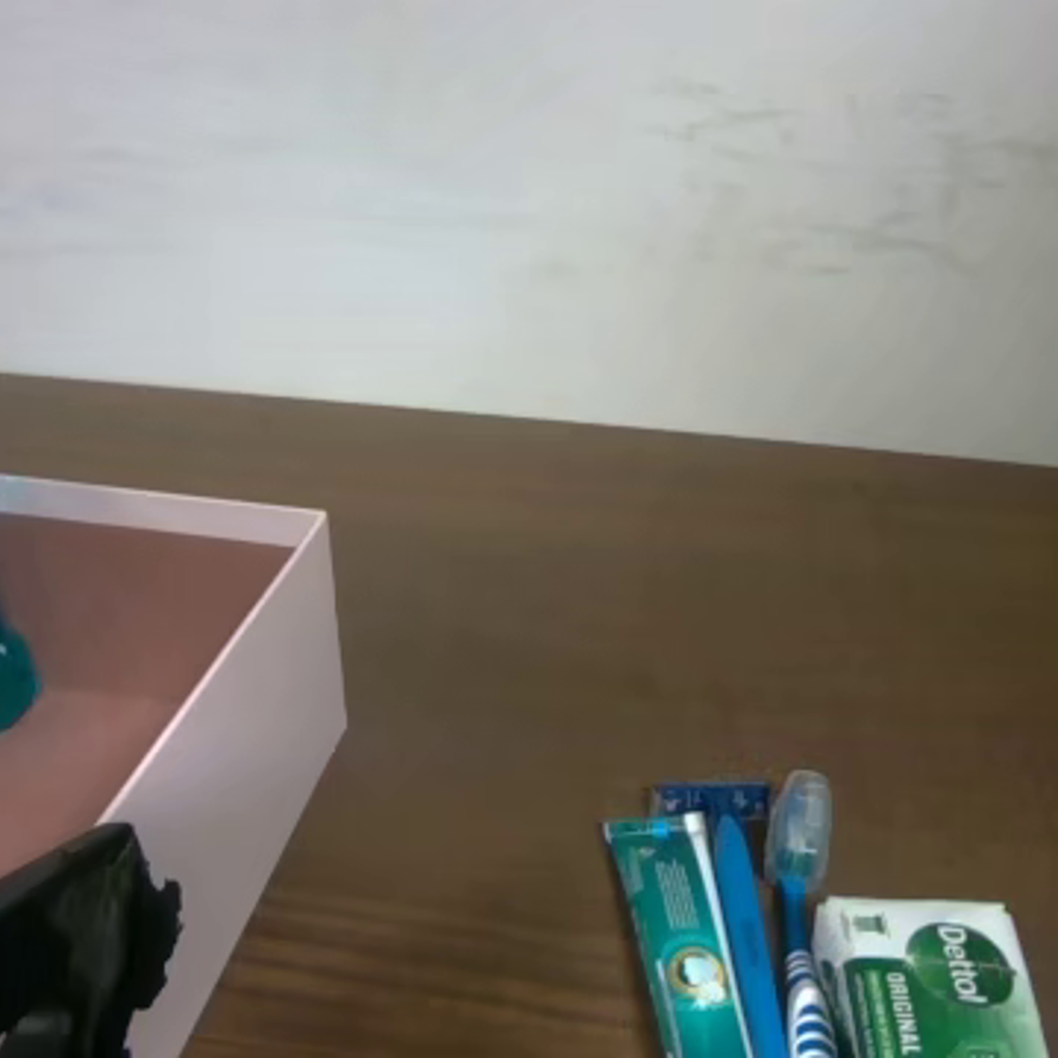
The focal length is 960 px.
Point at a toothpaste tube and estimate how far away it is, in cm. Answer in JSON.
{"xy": [659, 847], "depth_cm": 30.5}
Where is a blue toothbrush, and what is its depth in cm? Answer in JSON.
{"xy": [803, 809], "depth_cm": 30.6}
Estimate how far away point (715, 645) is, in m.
0.428
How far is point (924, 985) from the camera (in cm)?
24.3
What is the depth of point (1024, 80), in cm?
52.5
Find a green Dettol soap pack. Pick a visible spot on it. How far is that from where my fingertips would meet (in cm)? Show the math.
Where the fingertips would meet: pixel (606, 876), depth ~ 9.5 cm
Green Dettol soap pack: pixel (921, 956), depth ~ 25.1 cm
Forward = object depth - fingertip depth = 25.1 - 9.5 = 15.6 cm
Right of the fingertips ~ 8.3 cm
Down from the fingertips ~ 7.9 cm
Straight-line distance = sqrt(forward**2 + right**2 + down**2) = sqrt(15.6**2 + 8.3**2 + 7.9**2) = 19.4 cm
